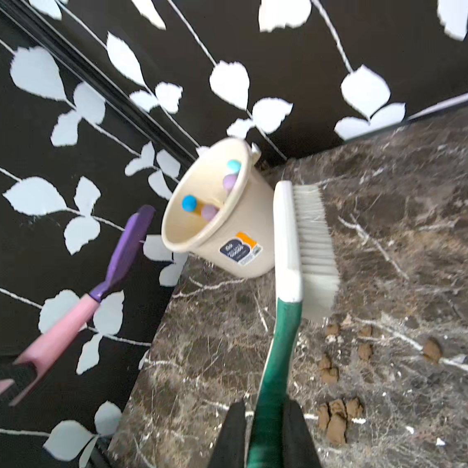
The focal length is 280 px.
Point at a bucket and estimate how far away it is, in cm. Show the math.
Location: (234, 241)
Opposite edges: (210, 261), (253, 151)
Apparent size = √((253 − 210)² + (261 − 151)²) = 118 px
Physical size ≈ 18.5 cm
Depth = focal length × physical size ÷ apparent size = 280 × 18.5 ÷ 118 = 43.9 cm
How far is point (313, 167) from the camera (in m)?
0.61
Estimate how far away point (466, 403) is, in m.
0.28
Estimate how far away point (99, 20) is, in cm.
55.2
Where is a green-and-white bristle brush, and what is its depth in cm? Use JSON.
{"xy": [308, 277], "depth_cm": 11.7}
